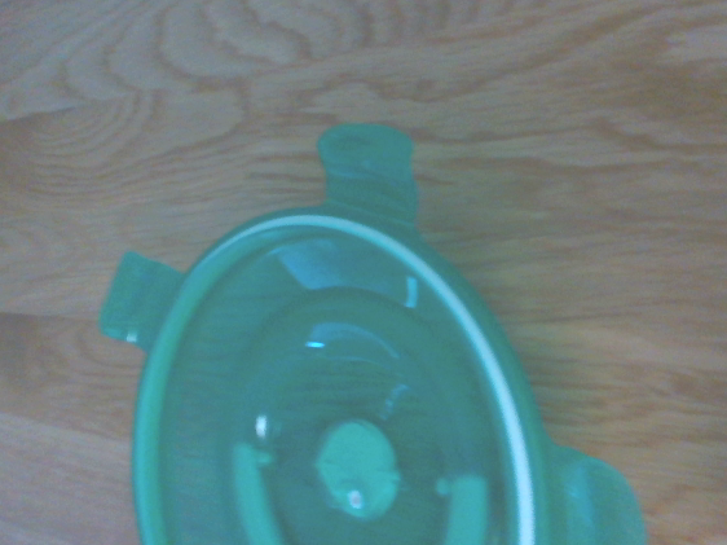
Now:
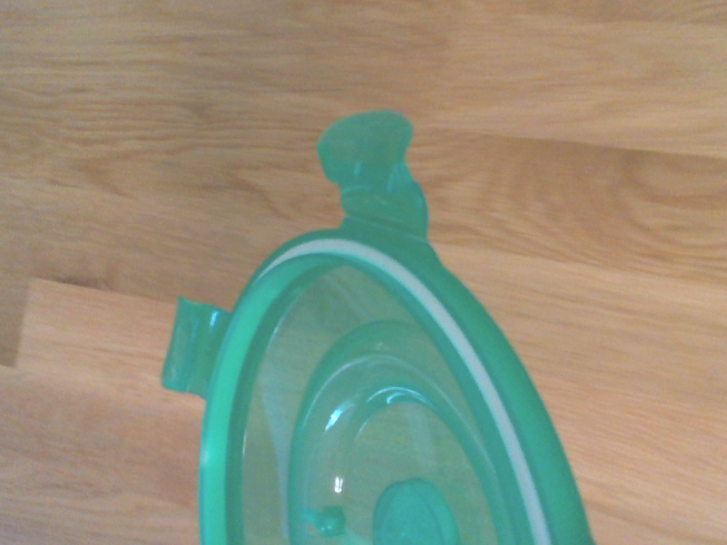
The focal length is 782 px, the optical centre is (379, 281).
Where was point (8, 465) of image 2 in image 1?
out of view
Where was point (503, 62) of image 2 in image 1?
out of view
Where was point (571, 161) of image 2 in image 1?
out of view
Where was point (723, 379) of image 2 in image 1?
out of view
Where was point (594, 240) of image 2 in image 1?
out of view
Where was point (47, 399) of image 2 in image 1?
out of view
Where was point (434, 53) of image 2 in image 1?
out of view
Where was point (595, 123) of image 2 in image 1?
out of view
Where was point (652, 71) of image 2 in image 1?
out of view
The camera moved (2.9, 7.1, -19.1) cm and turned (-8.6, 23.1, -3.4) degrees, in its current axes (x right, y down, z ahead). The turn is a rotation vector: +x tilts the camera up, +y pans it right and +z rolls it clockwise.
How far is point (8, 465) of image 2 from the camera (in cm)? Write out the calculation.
Match in image 1: out of view, so can't triangulate
Depth by eye: about 44.1 cm
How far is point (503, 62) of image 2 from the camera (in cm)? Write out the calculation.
Match in image 1: out of view, so can't triangulate
Depth by eye: about 36.8 cm
